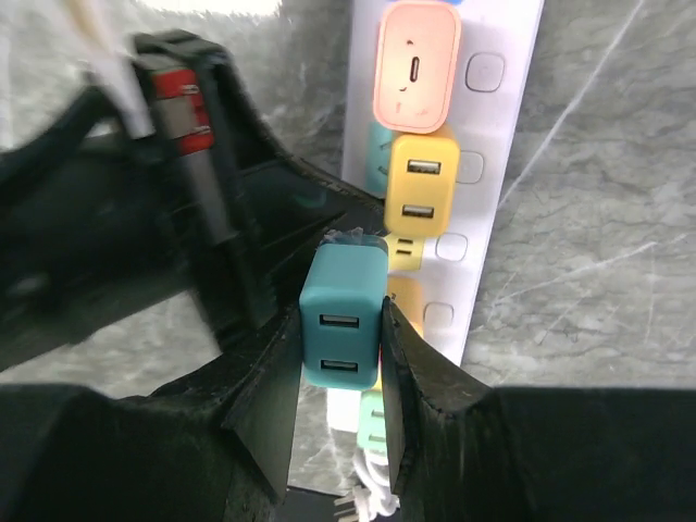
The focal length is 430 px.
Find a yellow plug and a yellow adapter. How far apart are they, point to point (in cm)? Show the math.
Yellow plug: at (405, 250), depth ≈ 22.5 cm
Yellow adapter: at (424, 165), depth ≈ 16.0 cm
Difference across the image ≈ 3.1 cm
Depth difference = 22.5 − 16.0 = 6.5 cm
Total distance = √(difference across the image² + depth difference²) = √(3.1² + 6.5²) = 7.2 cm
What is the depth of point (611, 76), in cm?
20.3
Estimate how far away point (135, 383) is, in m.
0.345
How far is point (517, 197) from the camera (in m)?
0.235
